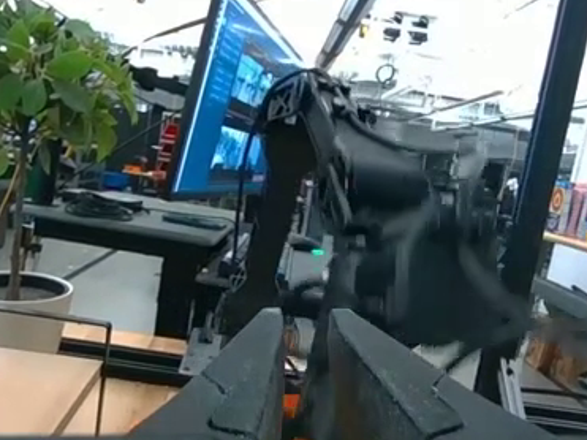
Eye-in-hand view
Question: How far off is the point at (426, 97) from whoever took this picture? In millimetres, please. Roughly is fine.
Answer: 5189 millimetres

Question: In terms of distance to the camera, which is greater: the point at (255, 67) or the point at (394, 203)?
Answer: the point at (255, 67)

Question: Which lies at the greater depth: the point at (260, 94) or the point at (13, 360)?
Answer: the point at (260, 94)

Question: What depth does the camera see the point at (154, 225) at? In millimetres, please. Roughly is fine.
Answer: 1204 millimetres

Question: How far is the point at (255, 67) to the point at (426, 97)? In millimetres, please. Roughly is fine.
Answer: 4324 millimetres

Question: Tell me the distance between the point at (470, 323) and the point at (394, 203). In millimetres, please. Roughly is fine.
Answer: 102 millimetres

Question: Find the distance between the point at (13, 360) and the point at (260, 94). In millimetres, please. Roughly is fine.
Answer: 966 millimetres

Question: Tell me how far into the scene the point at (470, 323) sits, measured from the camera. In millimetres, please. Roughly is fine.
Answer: 274 millimetres

